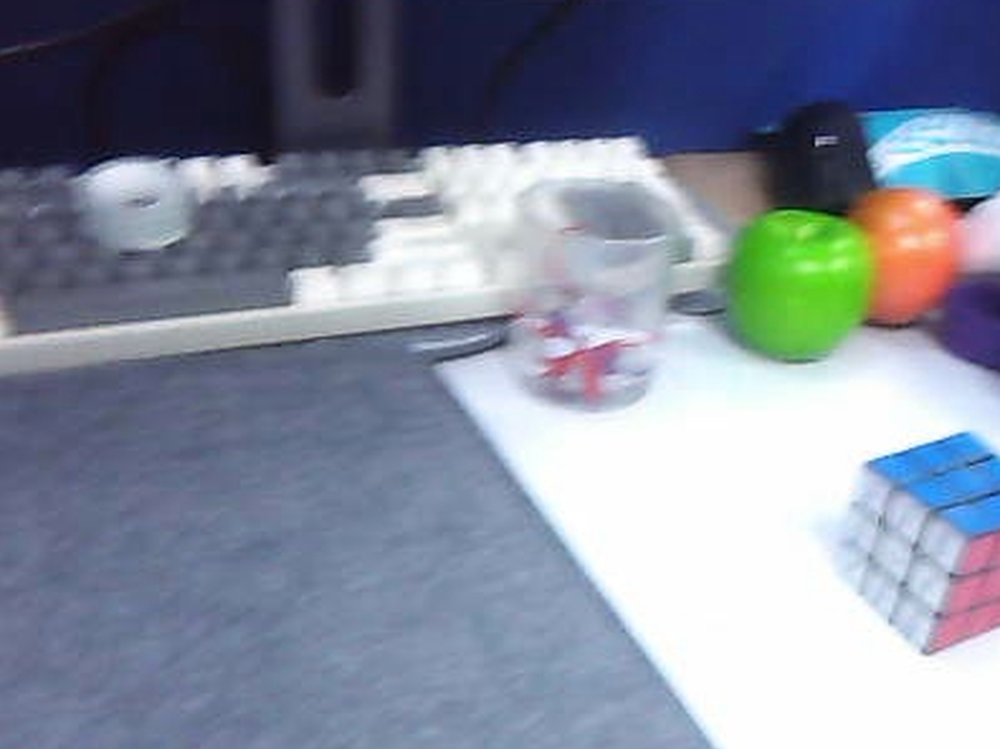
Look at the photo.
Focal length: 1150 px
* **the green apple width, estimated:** 3.0 inches
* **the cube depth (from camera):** 16.6 inches
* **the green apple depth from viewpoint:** 23.6 inches
